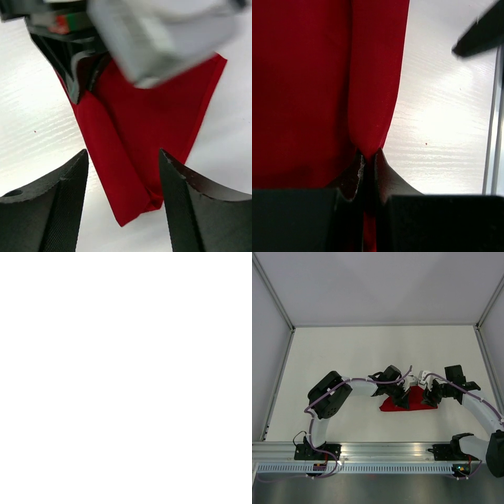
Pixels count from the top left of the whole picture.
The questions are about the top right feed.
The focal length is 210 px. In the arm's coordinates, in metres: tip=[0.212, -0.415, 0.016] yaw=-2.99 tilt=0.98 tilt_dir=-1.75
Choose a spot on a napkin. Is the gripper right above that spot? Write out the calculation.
Napkin: pixel (373, 94)
Going straight down, the gripper lands at: (362, 151)
Gap right in the picture ≈ 0.003 m
Gap up in the picture ≈ 0.042 m
Picture right, in the arm's axes = (cos(yaw), sin(yaw)) = (cos(-2.99), sin(-2.99)) = (-0.989, -0.151)
Picture up, in the arm's axes = (-sin(yaw), cos(yaw)) = (0.151, -0.989)
Move = gap right × picture right + gap up × picture up = 0.003 × (-0.989, -0.151) + 0.042 × (0.151, -0.989) = (0.003, -0.042) m
New position = tip + move = (0.212, -0.415) + (0.003, -0.042) = (0.215, -0.457) m
Length of the move = √(0.003² + (-0.042)²) = 0.042 m
Lined up (within 0.02 m)? 0.042 ≥ 0.02, so no
